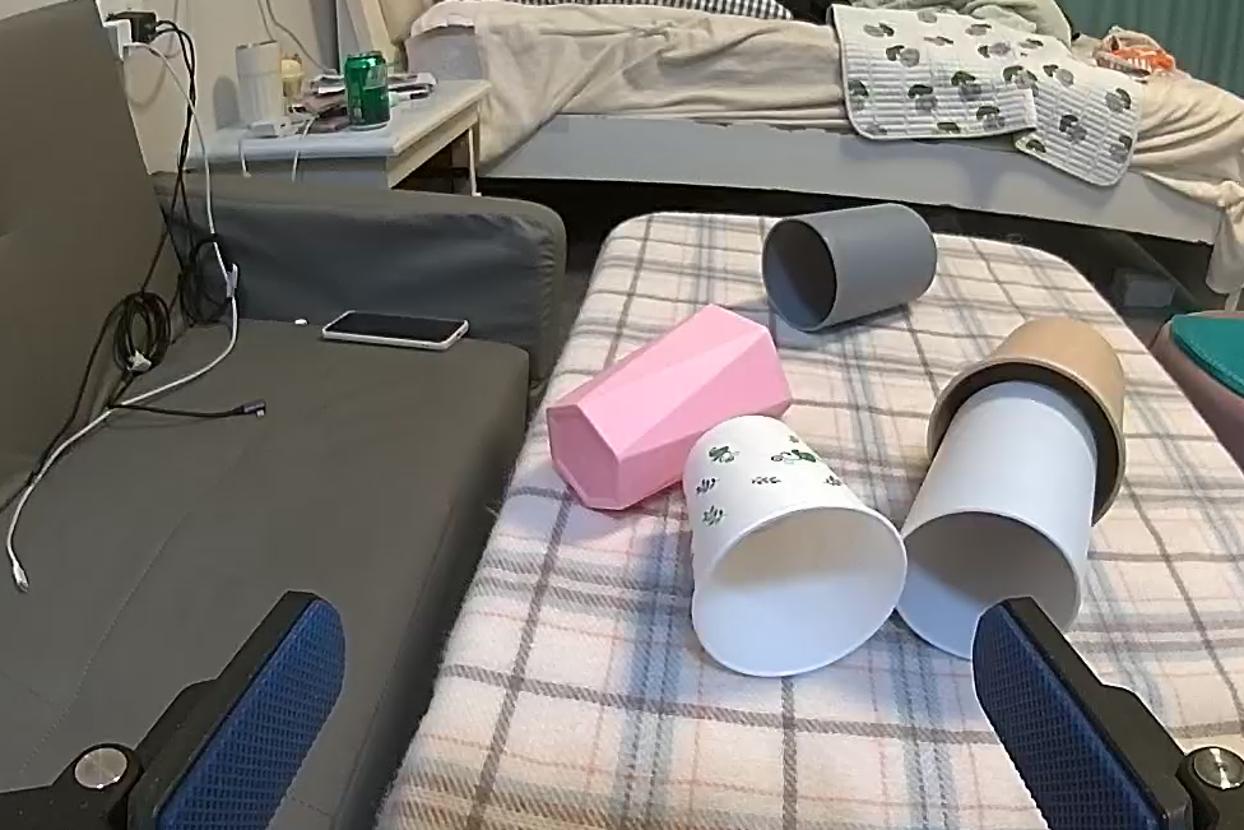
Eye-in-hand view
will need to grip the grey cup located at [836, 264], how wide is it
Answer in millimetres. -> Probably around 68 mm.
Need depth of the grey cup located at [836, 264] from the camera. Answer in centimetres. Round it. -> Estimated at 44 cm.
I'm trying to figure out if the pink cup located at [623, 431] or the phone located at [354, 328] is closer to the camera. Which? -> Should be the pink cup.
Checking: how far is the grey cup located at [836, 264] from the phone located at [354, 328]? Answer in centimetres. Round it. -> Looks like 63 cm.
